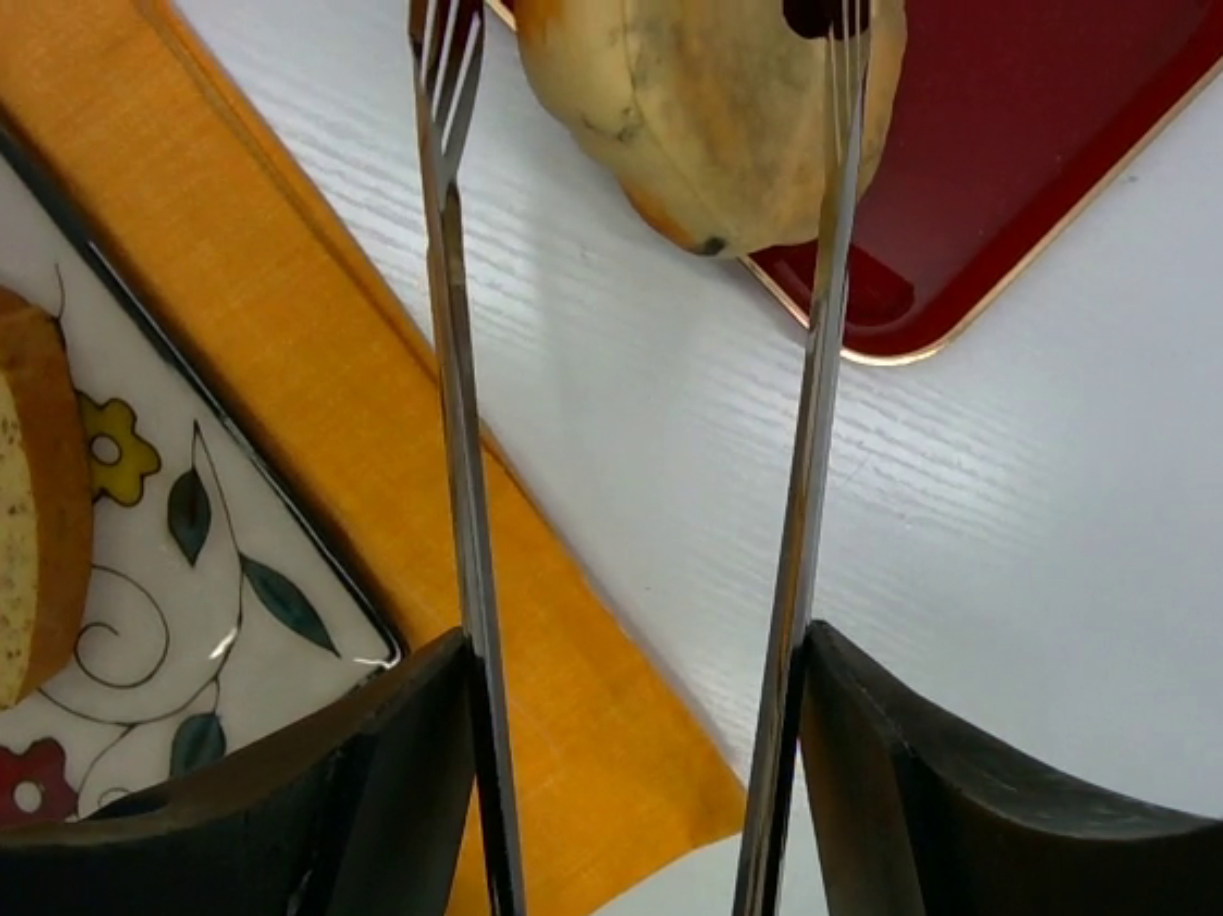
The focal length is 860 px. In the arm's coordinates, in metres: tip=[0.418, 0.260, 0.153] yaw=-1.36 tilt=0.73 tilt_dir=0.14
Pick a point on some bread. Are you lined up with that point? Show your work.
Bread: pixel (29, 468)
Going straight down, the gripper lands at: (629, 536)
Offset right in the image: about -0.154 m
Offset up in the image: about 0.026 m
Image right, in the arm's axes = (cos(yaw), sin(yaw)) = (cos(-1.36), sin(-1.36)) = (0.209, -0.978)
Image up, in the arm's axes = (-sin(yaw), cos(yaw)) = (0.978, 0.209)
Move = offset right * image right + offset up * image up = -0.154 * (0.209, -0.978) + 0.026 * (0.978, 0.209) = (-0.007, 0.156) m
Target = tip + move = (0.418, 0.260) + (-0.007, 0.156) = (0.411, 0.416) m
Distance to move = sqrt((-0.007)^2 + 0.156^2) = 0.156 m
Lined up (within 0.02 m)? 0.156 >= 0.02, so no
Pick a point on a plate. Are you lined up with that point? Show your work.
Plate: pixel (227, 625)
Going straight down, the gripper lands at: (629, 536)
Offset right in the image: about -0.119 m
Offset up in the image: about -0.023 m
Image right, in the arm's axes = (cos(yaw), sin(yaw)) = (cos(-1.36), sin(-1.36)) = (0.209, -0.978)
Image up, in the arm's axes = (-sin(yaw), cos(yaw)) = (0.978, 0.209)
Move = offset right * image right + offset up * image up = -0.119 * (0.209, -0.978) + (-0.023) * (0.978, 0.209) = (-0.047, 0.112) m
Target = tip + move = (0.418, 0.260) + (-0.047, 0.112) = (0.371, 0.372) m
Distance to move = sqrt((-0.047)^2 + 0.112^2) = 0.121 m
Lined up (within 0.02 m)? 0.121 >= 0.02, so no
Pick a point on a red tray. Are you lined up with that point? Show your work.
Red tray: pixel (1030, 98)
Going straight down, the gripper lands at: (629, 536)
Offset right in the image: about 0.118 m
Offset up in the image: about 0.126 m
Image right, in the arm's axes = (cos(yaw), sin(yaw)) = (cos(-1.36), sin(-1.36)) = (0.209, -0.978)
Image up, in the arm's axes = (-sin(yaw), cos(yaw)) = (0.978, 0.209)
Move = offset right * image right + offset up * image up = 0.118 * (0.209, -0.978) + 0.126 * (0.978, 0.209) = (0.148, -0.089) m
Target = tip + move = (0.418, 0.260) + (0.148, -0.089) = (0.566, 0.171) m
Distance to move = sqrt(0.148^2 + (-0.089)^2) = 0.173 m
Lined up (within 0.02 m)? 0.173 >= 0.02, so no
